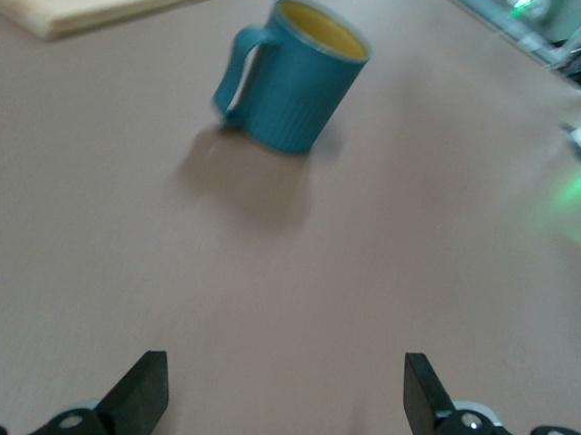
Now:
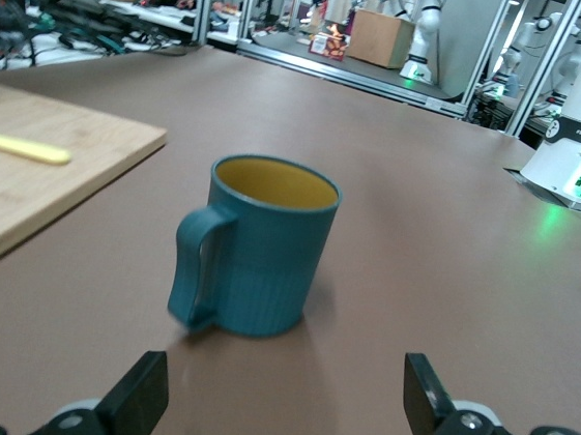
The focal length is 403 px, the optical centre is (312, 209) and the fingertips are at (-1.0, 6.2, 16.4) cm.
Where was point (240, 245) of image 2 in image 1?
[278, 67]
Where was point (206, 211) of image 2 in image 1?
[260, 29]
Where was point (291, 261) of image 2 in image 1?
[313, 95]
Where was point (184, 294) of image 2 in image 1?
[227, 91]
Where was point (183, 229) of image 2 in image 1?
[239, 36]
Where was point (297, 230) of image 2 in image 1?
[324, 68]
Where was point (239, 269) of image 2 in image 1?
[272, 87]
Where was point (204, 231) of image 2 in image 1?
[254, 42]
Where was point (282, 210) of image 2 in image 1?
[317, 49]
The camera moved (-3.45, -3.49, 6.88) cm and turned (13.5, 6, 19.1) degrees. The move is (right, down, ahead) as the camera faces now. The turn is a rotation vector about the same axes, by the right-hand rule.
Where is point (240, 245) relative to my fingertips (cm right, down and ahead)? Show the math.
Same point in image 1: (278, 67)
Lens distortion: small
With the camera's turn undone = (278, 67) rotated by (-13.5, -6, -19.1) degrees = (210, 189)
Disparity in y = 189 - 245 = -56 px
Pixels from centre = 189 - 209 = -20 px
Depth = (focal length * move down - pixels from centre * move ahead) / disparity = (403 * (-3.49) - (-20) * 6.88) / (-56) = (-1406.47 - (-137.6)) / (-56) = -1268.87 / (-56) = 22.7 cm
Right of the camera = (x - centre x) * depth / focal length = (240 - 312) * 22.7 / 403 = -4.1 cm
Down from the camera = (y - centre y) * depth / focal length = (245 - 209) * 22.7 / 403 = 2.0 cm
Offset = (right, down, depth) - fingertips = (-4.1, 2.0, 22.7) - (-1.0, 6.2, 16.4) = (-3.1, -4.2, 6.3) cm
Between the fingers? no
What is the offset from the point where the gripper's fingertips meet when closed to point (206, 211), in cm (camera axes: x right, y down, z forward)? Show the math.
Same point in image 1: (260, 29)
Lens distortion: small
With the camera's turn undone = (260, 29) rotated by (-13.5, -6, -19.1) degrees = (183, 161)
Disparity in y = 161 - 211 = -50 px
Pixels from centre = 161 - 209 = -48 px
Depth = (focal length * move down - pixels from centre * move ahead) / disparity = (403 * (-3.49) - (-48) * 6.88) / (-50) = (-1406.47 - (-330.24)) / (-50) = -1076.23 / (-50) = 21.5 cm
Right of the camera = (x - centre x) * depth / focal length = (206 - 312) * 21.5 / 403 = -5.7 cm
Down from the camera = (y - centre y) * depth / focal length = (211 - 209) * 21.5 / 403 = 0.1 cm
Offset = (right, down, depth) - fingertips = (-5.7, 0.1, 21.5) - (-1.0, 6.2, 16.4) = (-4.7, -6.1, 5.1) cm
Between the fingers? no
